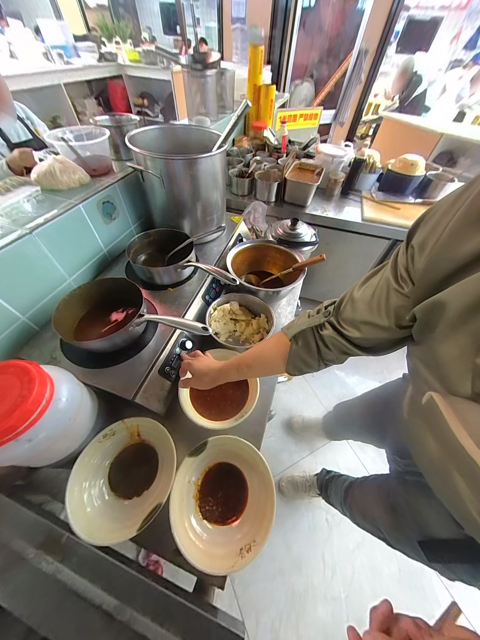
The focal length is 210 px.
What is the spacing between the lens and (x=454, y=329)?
7.54 inches

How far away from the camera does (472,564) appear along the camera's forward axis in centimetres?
35.8

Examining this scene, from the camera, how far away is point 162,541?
431 mm

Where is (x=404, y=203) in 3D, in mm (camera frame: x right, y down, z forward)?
(862, -613, 1106)

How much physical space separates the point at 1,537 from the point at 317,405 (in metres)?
1.209

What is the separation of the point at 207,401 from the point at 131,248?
522 mm

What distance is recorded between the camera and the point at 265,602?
81.3 centimetres

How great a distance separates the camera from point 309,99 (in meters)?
1.659

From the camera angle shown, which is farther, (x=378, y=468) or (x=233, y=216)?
(x=378, y=468)

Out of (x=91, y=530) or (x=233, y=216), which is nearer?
(x=91, y=530)

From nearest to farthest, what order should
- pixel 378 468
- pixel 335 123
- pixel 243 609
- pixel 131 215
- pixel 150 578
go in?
pixel 150 578, pixel 131 215, pixel 243 609, pixel 378 468, pixel 335 123

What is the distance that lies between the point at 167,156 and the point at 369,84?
2151 millimetres

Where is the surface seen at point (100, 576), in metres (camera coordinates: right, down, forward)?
(-0.238, 0.435, 0.358)

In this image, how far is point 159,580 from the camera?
361 mm

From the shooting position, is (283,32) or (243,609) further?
(283,32)

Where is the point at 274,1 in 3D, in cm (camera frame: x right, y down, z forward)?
(17.4, -160.3, 106.1)

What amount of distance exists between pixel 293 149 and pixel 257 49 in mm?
443

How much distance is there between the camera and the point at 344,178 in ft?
3.761

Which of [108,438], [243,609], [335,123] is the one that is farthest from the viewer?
[335,123]

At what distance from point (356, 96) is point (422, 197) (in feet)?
3.942

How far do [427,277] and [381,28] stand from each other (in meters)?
2.245

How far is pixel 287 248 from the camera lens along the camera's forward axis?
2.698ft

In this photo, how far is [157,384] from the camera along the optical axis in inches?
21.01
